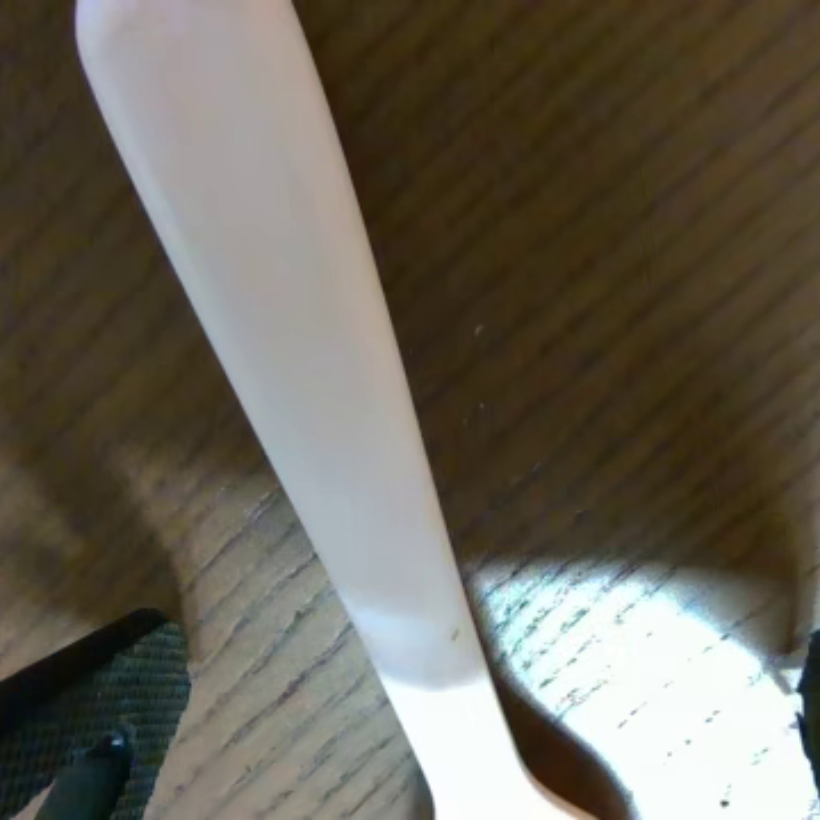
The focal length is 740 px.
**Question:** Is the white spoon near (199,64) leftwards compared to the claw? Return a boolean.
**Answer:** True

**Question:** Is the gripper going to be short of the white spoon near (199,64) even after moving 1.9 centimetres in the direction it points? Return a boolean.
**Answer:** False

